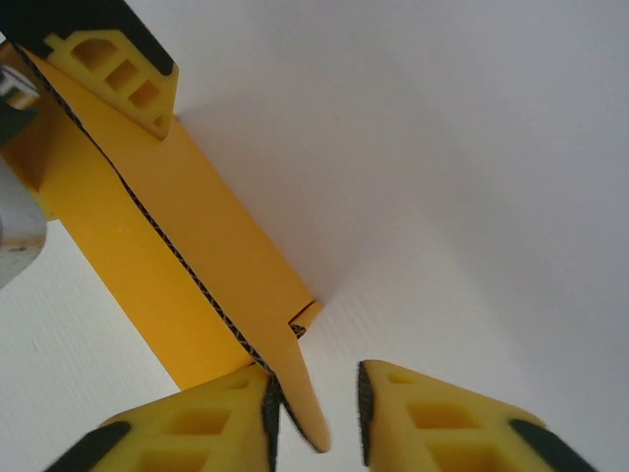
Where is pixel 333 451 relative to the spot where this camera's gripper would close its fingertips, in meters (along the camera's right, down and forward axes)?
(0.008, 0.085, 0.119)

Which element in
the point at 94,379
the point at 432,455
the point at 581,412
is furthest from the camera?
the point at 94,379

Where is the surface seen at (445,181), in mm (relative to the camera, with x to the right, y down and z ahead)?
(71, -30, 211)

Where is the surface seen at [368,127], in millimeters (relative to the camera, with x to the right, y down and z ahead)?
(29, -62, 219)

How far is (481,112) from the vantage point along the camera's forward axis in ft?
0.69

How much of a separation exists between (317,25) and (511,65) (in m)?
0.11

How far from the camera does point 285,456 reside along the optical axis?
8.53 inches

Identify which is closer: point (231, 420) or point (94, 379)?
point (231, 420)

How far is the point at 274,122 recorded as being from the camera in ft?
0.74

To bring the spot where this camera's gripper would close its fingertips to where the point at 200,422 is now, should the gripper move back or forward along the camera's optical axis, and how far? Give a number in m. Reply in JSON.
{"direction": "back", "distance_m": 0.022}

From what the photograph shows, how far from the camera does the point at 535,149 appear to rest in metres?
0.21

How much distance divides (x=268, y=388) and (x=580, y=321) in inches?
7.49

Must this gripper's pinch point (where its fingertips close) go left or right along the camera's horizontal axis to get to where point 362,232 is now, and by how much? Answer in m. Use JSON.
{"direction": "right", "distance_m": 0.025}

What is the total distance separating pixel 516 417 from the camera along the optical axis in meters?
0.06

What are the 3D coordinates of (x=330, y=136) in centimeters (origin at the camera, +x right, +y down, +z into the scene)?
(0.8, -5.7, 22.1)

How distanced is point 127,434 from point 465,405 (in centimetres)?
5.8

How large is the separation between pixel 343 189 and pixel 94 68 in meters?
0.14

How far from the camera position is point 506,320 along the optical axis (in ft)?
0.67

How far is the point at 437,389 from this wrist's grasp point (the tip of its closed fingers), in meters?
0.03

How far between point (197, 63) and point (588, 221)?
24.1 cm

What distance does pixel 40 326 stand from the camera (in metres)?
0.24

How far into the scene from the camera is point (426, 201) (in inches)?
8.36

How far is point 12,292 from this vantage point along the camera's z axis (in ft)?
0.81

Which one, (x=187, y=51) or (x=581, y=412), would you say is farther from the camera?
(x=187, y=51)

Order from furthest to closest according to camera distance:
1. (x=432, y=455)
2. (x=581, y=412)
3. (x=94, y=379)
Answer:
1. (x=94, y=379)
2. (x=581, y=412)
3. (x=432, y=455)

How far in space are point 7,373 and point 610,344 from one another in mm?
355
